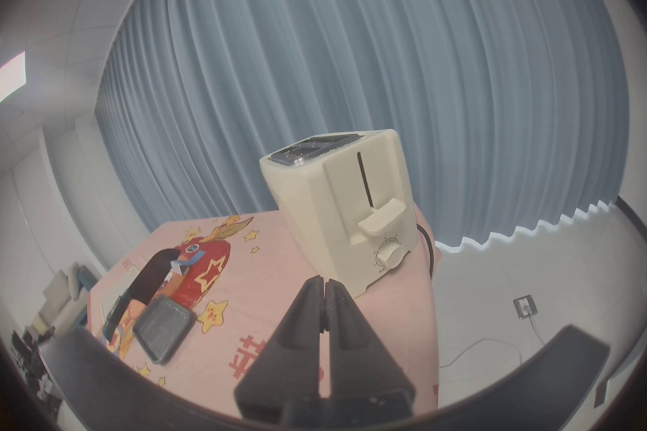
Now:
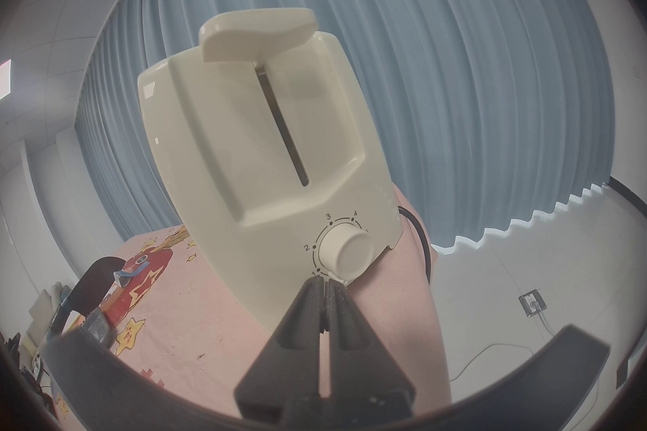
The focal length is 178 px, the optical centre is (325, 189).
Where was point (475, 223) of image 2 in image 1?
[481, 226]
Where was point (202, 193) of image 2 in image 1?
[337, 232]
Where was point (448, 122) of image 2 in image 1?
[464, 134]
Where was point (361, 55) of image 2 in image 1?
[389, 66]
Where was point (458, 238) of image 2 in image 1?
[464, 239]
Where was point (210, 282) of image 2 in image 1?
[284, 269]
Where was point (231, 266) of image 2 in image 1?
[341, 262]
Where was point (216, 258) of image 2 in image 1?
[335, 259]
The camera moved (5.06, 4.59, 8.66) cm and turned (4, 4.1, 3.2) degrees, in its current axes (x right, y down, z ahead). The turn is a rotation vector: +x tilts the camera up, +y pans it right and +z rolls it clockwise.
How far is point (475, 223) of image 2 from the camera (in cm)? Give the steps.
Same point in image 1: (481, 226)
Lens distortion: too large to triangulate
Estimated depth ≈ 79.9 cm
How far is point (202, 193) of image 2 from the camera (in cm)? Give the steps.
Same point in image 1: (337, 232)
Lens distortion: too large to triangulate
Estimated depth ≈ 6.2 cm
